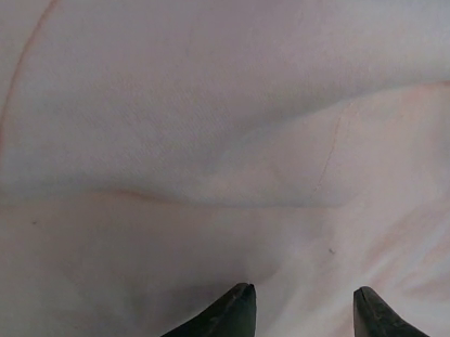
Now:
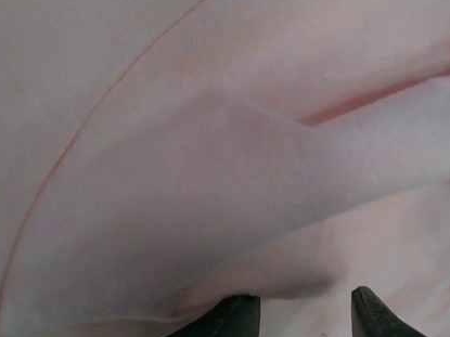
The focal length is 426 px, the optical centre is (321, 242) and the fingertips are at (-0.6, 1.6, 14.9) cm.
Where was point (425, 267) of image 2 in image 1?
[434, 193]
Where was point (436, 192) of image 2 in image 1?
[449, 111]
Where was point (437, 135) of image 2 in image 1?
out of view
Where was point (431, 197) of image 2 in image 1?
[443, 116]
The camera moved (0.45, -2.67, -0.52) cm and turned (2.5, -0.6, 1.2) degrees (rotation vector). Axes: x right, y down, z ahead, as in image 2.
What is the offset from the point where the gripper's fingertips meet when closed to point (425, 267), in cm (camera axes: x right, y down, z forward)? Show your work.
Match in image 1: (434, 193)
Lens distortion: small
Corrected for the turn = (434, 193) rotated by (-2.5, 0.6, -1.2) degrees = (437, 209)
Shift in y = 209 - 267 = -58 px
Pixels from centre = 209 - 242 = -33 px
Depth = (focal length · move down - pixels from centre · move ahead) / shift = (426 · (-2.67) - (-33) · (-0.52)) / (-58) = (-1137.42 - 17.16) / (-58) = -1154.58 / (-58) = 19.9 cm
Right of the camera = (x - centre x) · depth / focal length = (425 - 321) · 19.9 / 426 = 4.9 cm
Down from the camera = (y - centre y) · depth / focal length = (267 - 242) · 19.9 / 426 = 1.2 cm
From the fingertips = (right, down, depth) - fingertips = (4.9, 1.2, 19.9) - (-0.6, 1.6, 14.9) = (5.5, -0.4, 5.0) cm
Between the fingers? no
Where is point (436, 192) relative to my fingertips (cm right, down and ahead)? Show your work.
Match in image 1: (449, 111)
Lens distortion: small
Corrected for the turn = (449, 111) rotated by (-2.5, 0.6, -1.2) degrees = (450, 128)
Shift in y = 128 - 192 = -64 px
Pixels from centre = 128 - 242 = -114 px
Depth = (focal length · move down - pixels from centre · move ahead) / shift = (426 · (-2.67) - (-114) · (-0.52)) / (-64) = (-1137.42 - 59.28) / (-64) = -1196.7 / (-64) = 18.7 cm
Right of the camera = (x - centre x) · depth / focal length = (436 - 321) · 18.7 / 426 = 5.0 cm
Down from the camera = (y - centre y) · depth / focal length = (192 - 242) · 18.7 / 426 = -2.2 cm
From the fingertips = (right, down, depth) - fingertips = (5.0, -2.2, 18.7) - (-0.6, 1.6, 14.9) = (5.6, -3.8, 3.8) cm
Between the fingers? no
